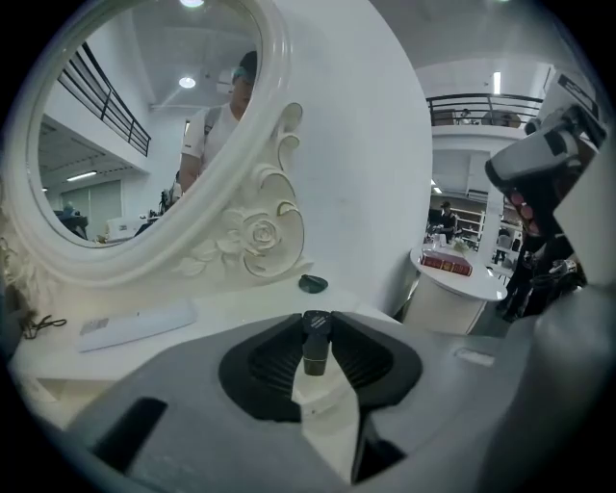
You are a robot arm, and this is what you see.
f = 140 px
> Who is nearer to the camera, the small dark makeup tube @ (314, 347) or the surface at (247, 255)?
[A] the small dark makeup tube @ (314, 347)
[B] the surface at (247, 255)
A
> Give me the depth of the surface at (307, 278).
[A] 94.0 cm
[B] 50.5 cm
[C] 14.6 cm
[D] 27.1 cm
D
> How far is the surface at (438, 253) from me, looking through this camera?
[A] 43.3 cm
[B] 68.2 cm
B
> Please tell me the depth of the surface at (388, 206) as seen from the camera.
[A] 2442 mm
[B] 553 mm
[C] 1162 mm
B
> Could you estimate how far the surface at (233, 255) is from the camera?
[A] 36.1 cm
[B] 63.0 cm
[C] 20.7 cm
C
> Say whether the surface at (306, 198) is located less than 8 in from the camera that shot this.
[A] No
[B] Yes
A
